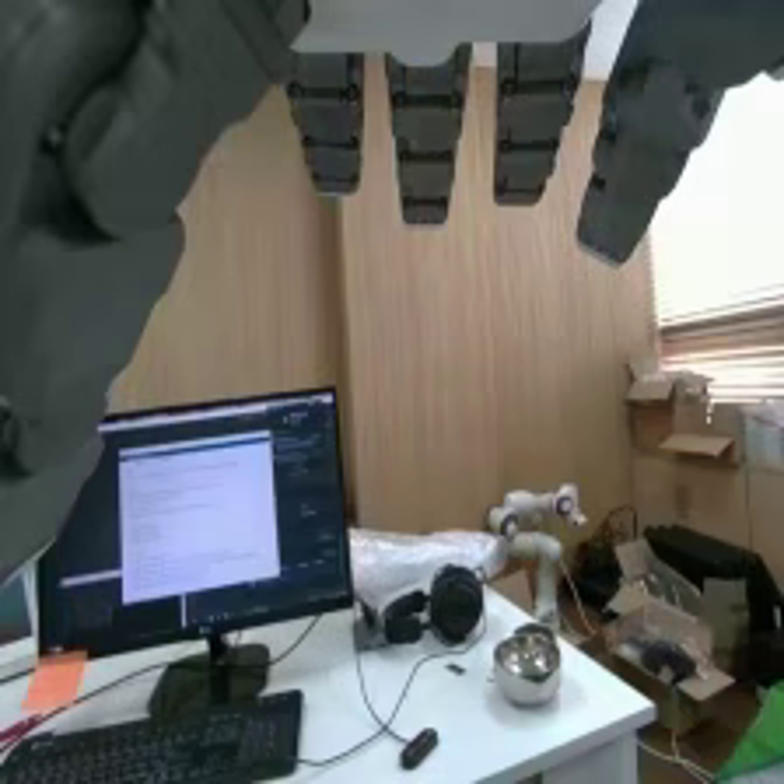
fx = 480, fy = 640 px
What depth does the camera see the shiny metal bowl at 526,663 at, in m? approx. 0.766 m
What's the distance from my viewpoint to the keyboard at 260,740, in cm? approx. 70.6 cm
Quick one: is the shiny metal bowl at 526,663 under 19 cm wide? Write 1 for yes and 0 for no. 1
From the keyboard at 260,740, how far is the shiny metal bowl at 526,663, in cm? approx. 41.9 cm
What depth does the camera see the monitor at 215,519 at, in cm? approx. 88.2 cm
